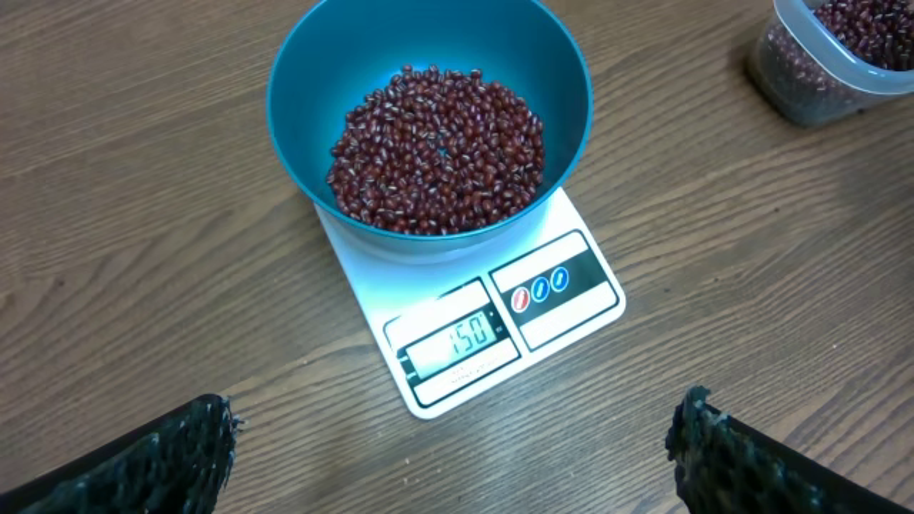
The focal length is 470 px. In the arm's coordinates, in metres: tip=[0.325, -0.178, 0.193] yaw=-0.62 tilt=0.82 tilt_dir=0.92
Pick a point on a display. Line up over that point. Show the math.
Display: pixel (467, 336)
Going straight down, the gripper lands at: (446, 429)
Error right in the picture ≈ 0.012 m
Error up in the picture ≈ 0.054 m
Picture right, in the arm's axes = (cos(yaw), sin(yaw)) = (cos(-0.62), sin(-0.62)) = (0.814, -0.581)
Picture up, in the arm's axes = (-sin(yaw), cos(yaw)) = (0.581, 0.814)
Move = error right * picture right + error up * picture up = 0.012 * (0.814, -0.581) + 0.054 * (0.581, 0.814) = (0.041, 0.037) m
Target = tip + move = (0.325, -0.178) + (0.041, 0.037) = (0.366, -0.141) m
Length of the move = sqrt(0.041^2 + 0.037^2) = 0.055 m
Already lined up (within 0.02 m)? 0.055 >= 0.02, so no
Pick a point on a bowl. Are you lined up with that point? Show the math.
Bowl: pixel (357, 37)
Going straight down, the gripper lands at: (446, 429)
Error right in the picture ≈ -0.059 m
Error up in the picture ≈ 0.223 m
Picture right, in the arm's axes = (cos(yaw), sin(yaw)) = (cos(-0.62), sin(-0.62)) = (0.814, -0.581)
Picture up, in the arm's axes = (-sin(yaw), cos(yaw)) = (0.581, 0.814)
Move = error right * picture right + error up * picture up = -0.059 * (0.814, -0.581) + 0.223 * (0.581, 0.814) = (0.082, 0.216) m
Target = tip + move = (0.325, -0.178) + (0.082, 0.216) = (0.407, 0.038) m
Length of the move = sqrt(0.082^2 + 0.216^2) = 0.231 m
Lined up (within 0.02 m)? 0.231 >= 0.02, so no
